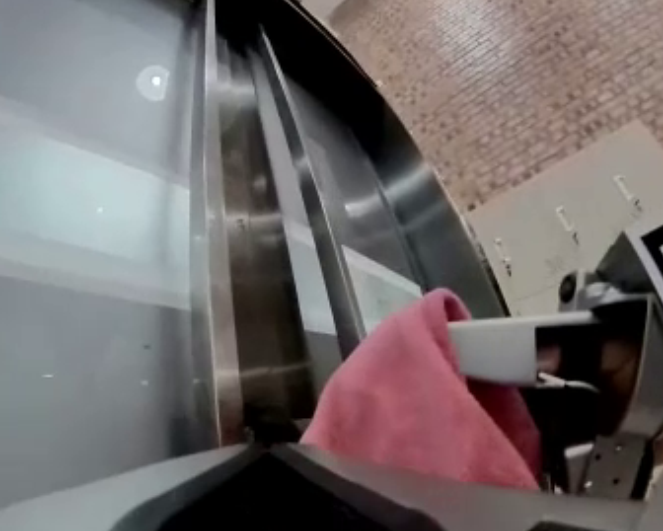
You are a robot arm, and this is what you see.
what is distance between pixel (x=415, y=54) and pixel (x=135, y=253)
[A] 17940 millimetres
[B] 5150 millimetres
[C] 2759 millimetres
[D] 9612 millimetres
C
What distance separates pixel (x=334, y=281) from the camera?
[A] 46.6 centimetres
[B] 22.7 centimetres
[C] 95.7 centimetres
A
